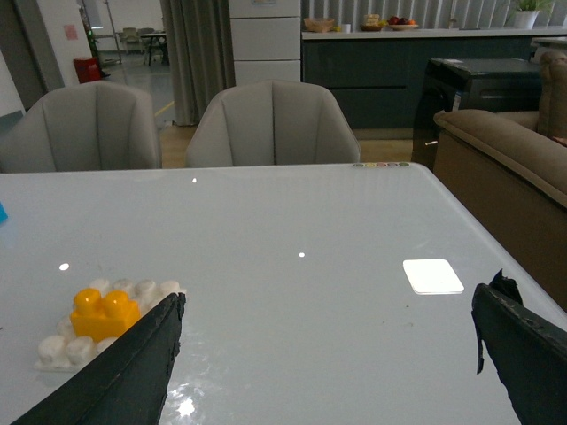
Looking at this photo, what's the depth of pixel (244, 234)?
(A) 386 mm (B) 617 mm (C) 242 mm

B

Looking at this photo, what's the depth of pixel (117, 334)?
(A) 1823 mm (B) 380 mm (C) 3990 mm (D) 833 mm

B

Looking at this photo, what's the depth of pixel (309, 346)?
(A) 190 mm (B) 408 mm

B

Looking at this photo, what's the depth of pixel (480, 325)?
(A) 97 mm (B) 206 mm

A

